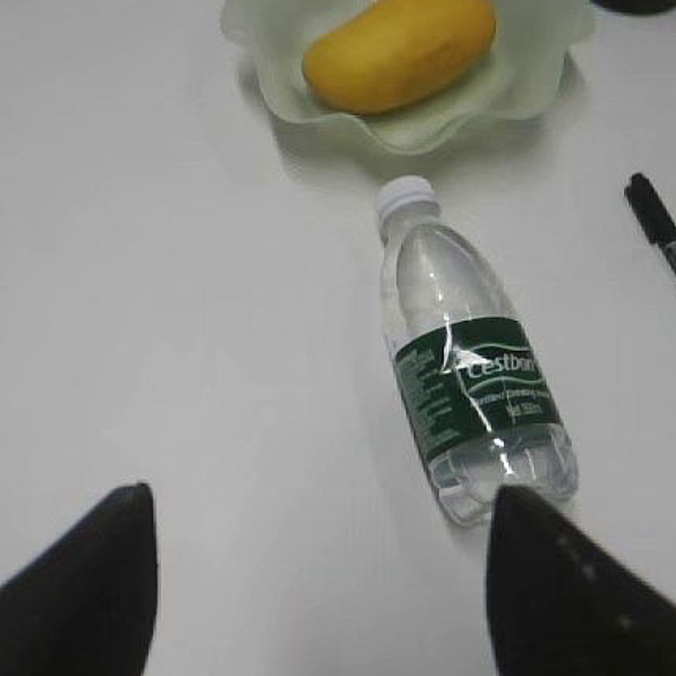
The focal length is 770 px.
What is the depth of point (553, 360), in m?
0.39
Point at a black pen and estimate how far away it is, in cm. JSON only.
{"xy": [662, 234], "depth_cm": 42.3}
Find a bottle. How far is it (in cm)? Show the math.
Pixel: (484, 417)
Opposite edges: (395, 373), (518, 323)
Size in pixels = sqrt((518 - 395)^2 + (373 - 323)^2) = 133 px
Real size: about 6.0 cm
Distance from the camera = focal length * real size / size in pixels = 770 * 6.0 / 133 = 34.7 cm
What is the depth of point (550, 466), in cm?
32.2
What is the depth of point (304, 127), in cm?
47.5
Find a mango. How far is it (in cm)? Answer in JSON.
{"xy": [406, 46], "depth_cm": 44.0}
